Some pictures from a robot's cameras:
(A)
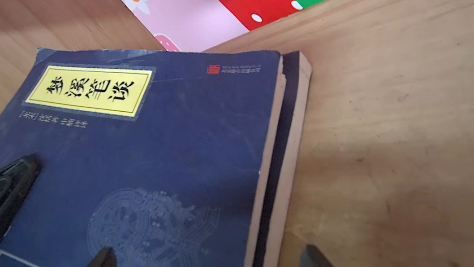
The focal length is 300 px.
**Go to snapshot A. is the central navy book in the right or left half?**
left

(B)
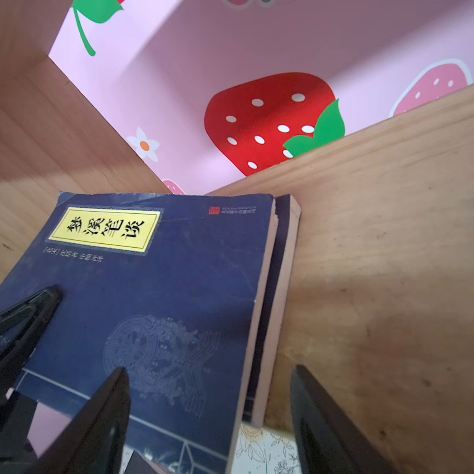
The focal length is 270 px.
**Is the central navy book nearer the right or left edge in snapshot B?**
left

